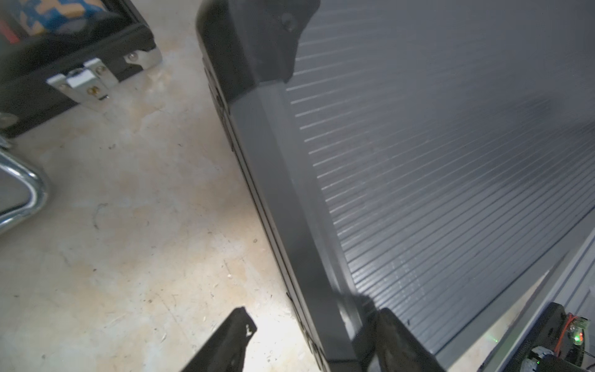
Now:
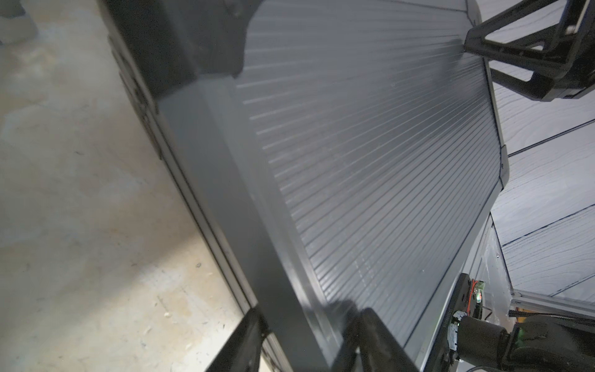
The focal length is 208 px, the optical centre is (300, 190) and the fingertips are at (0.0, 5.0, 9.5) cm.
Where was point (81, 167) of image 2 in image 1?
[181, 155]
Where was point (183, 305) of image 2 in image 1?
[241, 271]
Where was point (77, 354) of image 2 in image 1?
[171, 291]
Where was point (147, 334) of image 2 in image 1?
[215, 287]
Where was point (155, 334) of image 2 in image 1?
[220, 289]
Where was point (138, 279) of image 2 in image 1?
[211, 244]
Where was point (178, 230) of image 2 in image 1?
[241, 209]
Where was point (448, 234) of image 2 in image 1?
[519, 251]
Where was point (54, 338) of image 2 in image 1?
[159, 276]
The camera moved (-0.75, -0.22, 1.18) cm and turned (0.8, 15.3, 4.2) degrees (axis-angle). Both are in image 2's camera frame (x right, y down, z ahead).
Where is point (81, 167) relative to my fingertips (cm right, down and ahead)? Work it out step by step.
Match in image 1: (181, 155)
Lens distortion: small
Corrected for the turn = (181, 155) rotated by (-0.8, -15.3, -4.2) degrees = (89, 163)
Parallax in x = 89 − 81 = 8 px, too small to triangulate
Depth ≈ 11.0 cm
Right of the camera = (x − centre x) × depth / focal length = (81 − 300) × 11.0 / 208 = -11.6 cm
Down from the camera = (y − centre y) × depth / focal length = (167 − 190) × 11.0 / 208 = -1.2 cm
From the fingertips = (right, down, depth) − fingertips = (-11.6, -1.2, 11.0) − (0.0, 5.0, 9.5) = (-11.6, -6.2, 1.5) cm
Would the fingertips close on that exact spot? no
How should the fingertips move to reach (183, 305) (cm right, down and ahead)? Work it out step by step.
Match in image 1: (241, 271)
Lens distortion: small, but non-square pixels can throw off triangulation
Depth ≈ 13.3 cm
Right of the camera ≈ -7.5 cm
Down from the camera ≈ 6.9 cm
From the fingertips = (right, down, depth) − fingertips = (-7.5, 6.9, 13.3) − (0.0, 5.0, 9.5) = (-7.5, 1.9, 3.8) cm
Would the fingertips close on that exact spot? no
